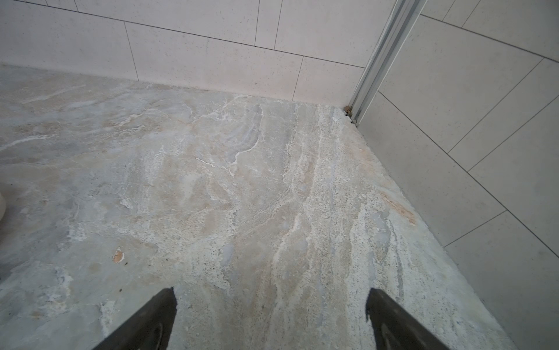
Now find how far the spot at x=339, y=87 is from the spot at x=368, y=84.
(A) 94 mm
(B) 59 mm
=> (B)
What distance is the spot at x=126, y=33 from the camera at?
(A) 50 mm
(B) 93 mm
(C) 326 mm
(D) 174 mm
=> (C)
Check whether the spot at x=368, y=84 lies at a greater depth than the spot at x=293, y=145.
(A) No
(B) Yes
=> (B)
The spot at x=339, y=87 is how far from the camera?
(A) 444 mm
(B) 681 mm
(C) 1046 mm
(D) 289 mm
=> (A)
Check whether the distance from the camera to the spot at x=243, y=83 exceeds 800 mm.
(A) Yes
(B) No
=> (B)
Can you estimate how far the spot at x=243, y=83 is from the spot at x=114, y=176?
(A) 298 mm
(B) 583 mm
(C) 1141 mm
(D) 2235 mm
=> (A)
